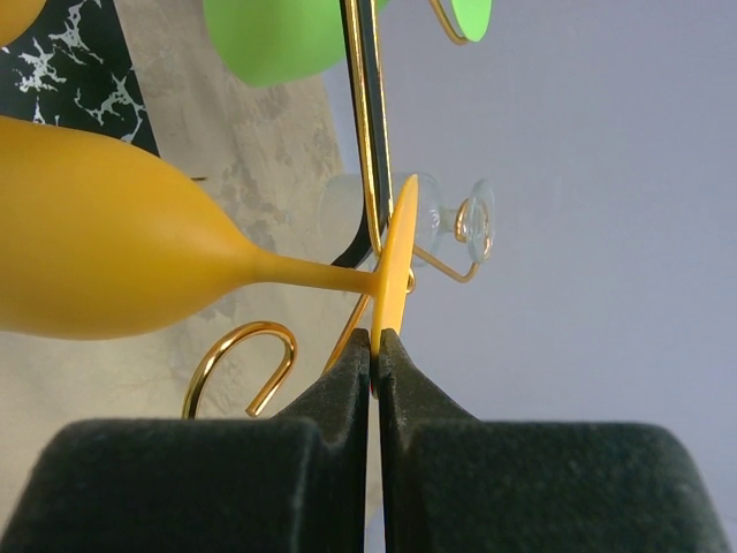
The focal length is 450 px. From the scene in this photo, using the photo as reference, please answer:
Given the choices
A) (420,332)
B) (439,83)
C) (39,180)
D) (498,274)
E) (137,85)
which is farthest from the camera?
(420,332)

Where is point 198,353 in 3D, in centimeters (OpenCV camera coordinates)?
(-17.9, 7.1, 45.4)

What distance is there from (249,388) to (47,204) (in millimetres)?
411

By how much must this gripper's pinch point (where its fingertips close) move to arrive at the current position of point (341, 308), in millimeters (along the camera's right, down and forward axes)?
(-50, 22, 514)

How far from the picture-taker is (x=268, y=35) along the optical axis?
0.28 meters

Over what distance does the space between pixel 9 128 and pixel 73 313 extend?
0.06 metres

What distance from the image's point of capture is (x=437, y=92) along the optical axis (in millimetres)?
558

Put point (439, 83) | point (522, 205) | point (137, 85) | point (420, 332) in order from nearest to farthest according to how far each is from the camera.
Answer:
point (137, 85) → point (439, 83) → point (522, 205) → point (420, 332)

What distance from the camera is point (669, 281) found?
0.55 metres

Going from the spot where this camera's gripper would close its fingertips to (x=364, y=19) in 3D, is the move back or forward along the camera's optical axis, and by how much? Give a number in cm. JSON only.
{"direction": "forward", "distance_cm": 3.3}

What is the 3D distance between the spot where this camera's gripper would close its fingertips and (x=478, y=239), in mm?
170

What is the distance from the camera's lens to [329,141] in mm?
616

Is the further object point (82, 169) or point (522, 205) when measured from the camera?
point (522, 205)

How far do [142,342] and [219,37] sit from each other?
10.39 inches

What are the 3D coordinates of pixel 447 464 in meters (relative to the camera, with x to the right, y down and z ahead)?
(0.005, 0.013, 0.032)

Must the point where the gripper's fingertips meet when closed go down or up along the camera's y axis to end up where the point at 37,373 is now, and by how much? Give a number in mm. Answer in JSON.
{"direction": "down", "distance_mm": 52}

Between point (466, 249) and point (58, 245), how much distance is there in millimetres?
220

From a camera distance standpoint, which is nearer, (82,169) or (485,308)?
(82,169)

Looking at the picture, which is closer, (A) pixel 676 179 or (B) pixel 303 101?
(A) pixel 676 179

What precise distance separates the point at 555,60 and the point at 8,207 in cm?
51.4

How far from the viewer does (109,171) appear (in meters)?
0.14

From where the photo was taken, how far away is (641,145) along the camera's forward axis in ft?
1.61

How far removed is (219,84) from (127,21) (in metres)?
0.10

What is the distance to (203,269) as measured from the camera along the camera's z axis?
0.15 m

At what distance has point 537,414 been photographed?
766mm

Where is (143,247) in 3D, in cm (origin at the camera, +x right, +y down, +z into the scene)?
(-7.4, -1.1, 14.2)

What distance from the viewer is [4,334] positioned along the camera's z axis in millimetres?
314
